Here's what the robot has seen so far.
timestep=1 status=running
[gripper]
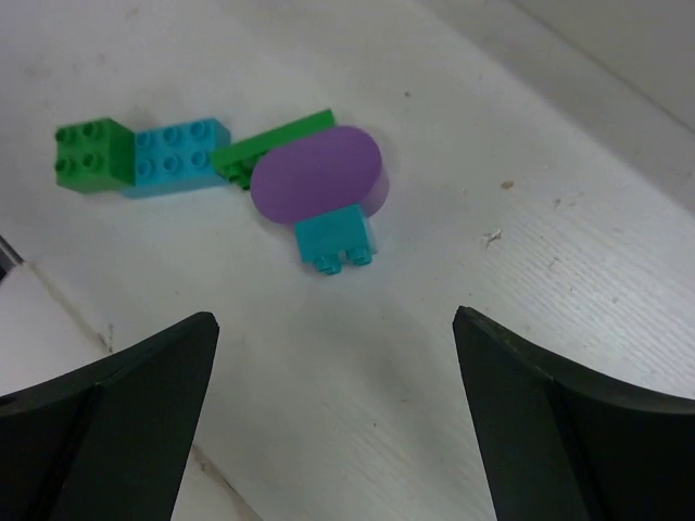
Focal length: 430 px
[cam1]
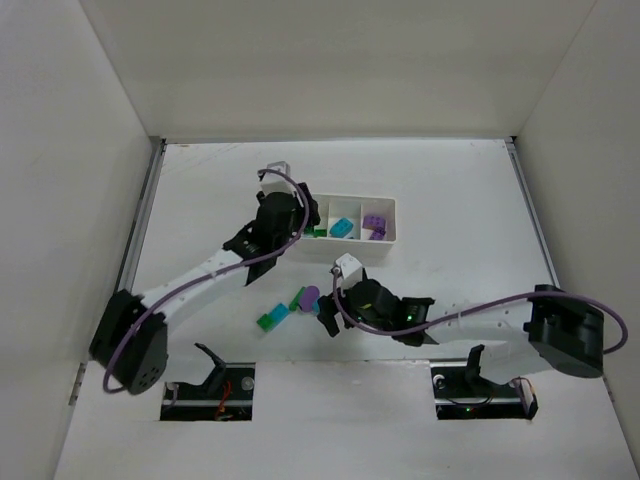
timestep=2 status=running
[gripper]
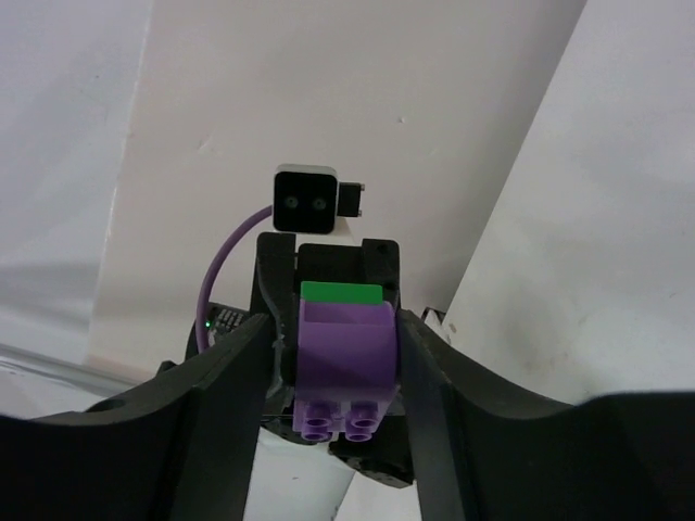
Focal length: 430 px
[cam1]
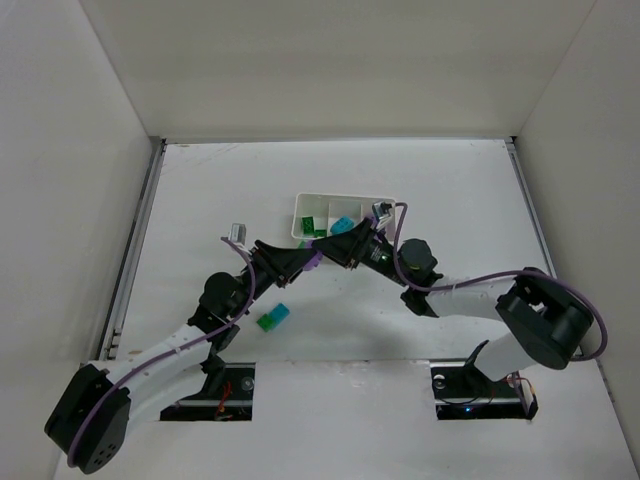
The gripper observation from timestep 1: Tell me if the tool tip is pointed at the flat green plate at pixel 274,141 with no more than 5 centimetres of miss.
Yep

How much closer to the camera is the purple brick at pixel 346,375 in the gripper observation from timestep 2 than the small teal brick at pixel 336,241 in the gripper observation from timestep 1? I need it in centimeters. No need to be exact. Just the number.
5

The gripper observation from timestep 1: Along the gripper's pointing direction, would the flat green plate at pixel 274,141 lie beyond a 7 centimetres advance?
Yep

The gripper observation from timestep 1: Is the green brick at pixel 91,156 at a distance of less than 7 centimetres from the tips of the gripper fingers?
Nope

